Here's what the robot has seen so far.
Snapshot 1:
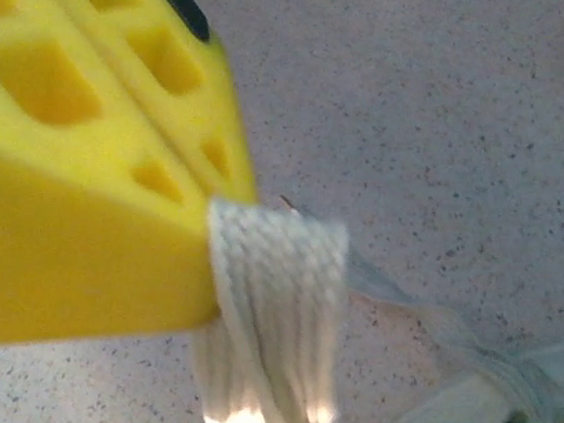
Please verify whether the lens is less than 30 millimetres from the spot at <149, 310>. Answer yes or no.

No

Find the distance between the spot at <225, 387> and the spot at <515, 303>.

About 211 millimetres

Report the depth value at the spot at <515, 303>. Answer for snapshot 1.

About 248 millimetres

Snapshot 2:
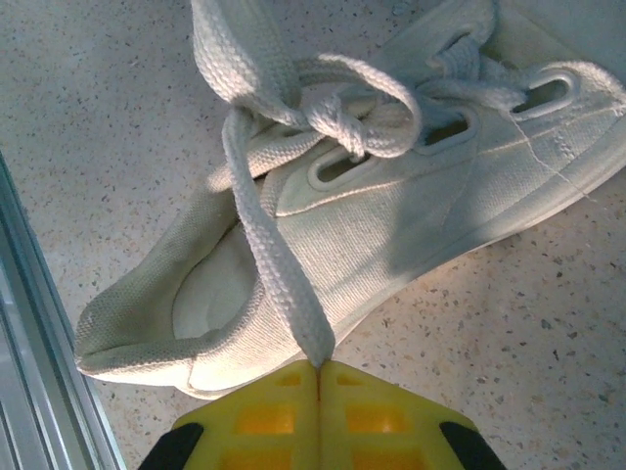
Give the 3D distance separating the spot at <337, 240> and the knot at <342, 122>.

About 34 millimetres

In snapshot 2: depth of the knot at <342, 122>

About 107 millimetres

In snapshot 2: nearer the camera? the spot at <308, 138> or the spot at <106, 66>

The spot at <308, 138>

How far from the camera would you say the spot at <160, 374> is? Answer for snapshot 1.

About 275 millimetres

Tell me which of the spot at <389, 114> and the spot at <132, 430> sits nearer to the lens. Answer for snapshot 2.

The spot at <389, 114>

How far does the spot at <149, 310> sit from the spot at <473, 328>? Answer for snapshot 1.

About 216 millimetres

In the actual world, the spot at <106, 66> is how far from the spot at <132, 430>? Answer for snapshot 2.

About 253 millimetres

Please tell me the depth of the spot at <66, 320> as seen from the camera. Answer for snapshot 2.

About 259 millimetres

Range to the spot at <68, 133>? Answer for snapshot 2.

About 287 millimetres

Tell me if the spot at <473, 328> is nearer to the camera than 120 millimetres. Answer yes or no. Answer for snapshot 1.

No

